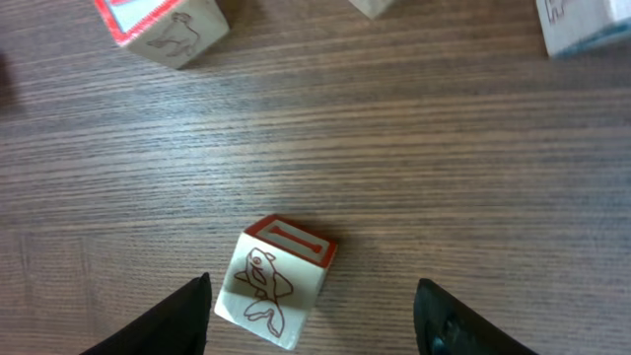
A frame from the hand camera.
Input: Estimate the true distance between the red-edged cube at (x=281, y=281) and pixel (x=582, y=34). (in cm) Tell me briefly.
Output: About 11.1 cm.
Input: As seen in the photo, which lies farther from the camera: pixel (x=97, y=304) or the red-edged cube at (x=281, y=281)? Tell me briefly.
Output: Pixel (x=97, y=304) is the farther one.
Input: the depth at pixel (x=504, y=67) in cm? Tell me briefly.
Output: Roughly 11.1 cm.
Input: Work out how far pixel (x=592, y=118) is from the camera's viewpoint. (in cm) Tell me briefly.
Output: Maybe 10.8 cm.
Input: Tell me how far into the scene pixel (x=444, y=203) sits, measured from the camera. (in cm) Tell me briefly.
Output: Looks like 11.9 cm.
